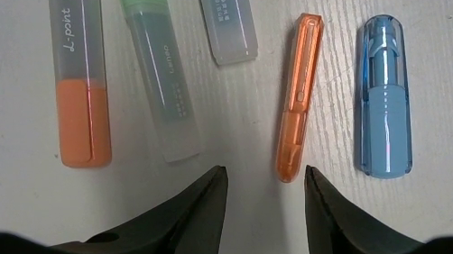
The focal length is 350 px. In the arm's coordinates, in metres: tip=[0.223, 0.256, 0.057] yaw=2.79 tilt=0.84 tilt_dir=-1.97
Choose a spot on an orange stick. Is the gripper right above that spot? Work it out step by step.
Orange stick: at (296, 98)
Spot straight below the gripper: (264, 161)
Offset right in the image: about 0.015 m
Offset up in the image: about 0.033 m
Image right, in the arm's axes = (cos(yaw), sin(yaw)) = (cos(2.79), sin(2.79)) = (-0.939, 0.344)
Image up, in the arm's axes = (-sin(yaw), cos(yaw)) = (-0.344, -0.939)
Move = offset right * image right + offset up * image up = 0.015 * (-0.939, 0.344) + 0.033 * (-0.344, -0.939) = (-0.025, -0.026) m
New position = tip + move = (0.223, 0.256) + (-0.025, -0.026) = (0.198, 0.230) m
Distance to move = sqrt((-0.025)^2 + (-0.026)^2) = 0.036 m
Lined up (within 0.02 m)? 0.036 >= 0.02, so no
